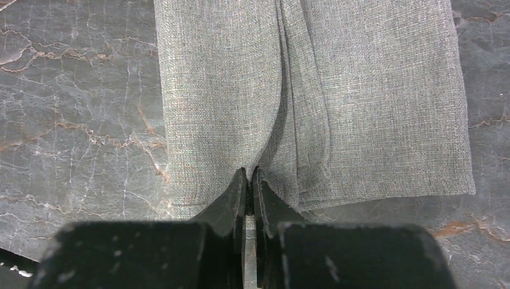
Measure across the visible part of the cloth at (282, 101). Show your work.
True size ≈ 17.0 cm
Edge pixels: (164, 110), (463, 88)
Apparent size = √((463 - 164)² + (110 - 88)²) = 300 px
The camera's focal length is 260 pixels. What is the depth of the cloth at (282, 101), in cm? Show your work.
Distance = focal length × true size / apparent size = 260 × 17.0 / 300 = 14.7 cm
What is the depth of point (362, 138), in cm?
15.1
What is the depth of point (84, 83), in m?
0.17
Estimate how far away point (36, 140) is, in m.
0.17
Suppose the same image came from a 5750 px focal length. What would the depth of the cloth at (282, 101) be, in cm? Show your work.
Distance = focal length × true size / apparent size = 5750 × 17.0 / 300 = 325.8 cm
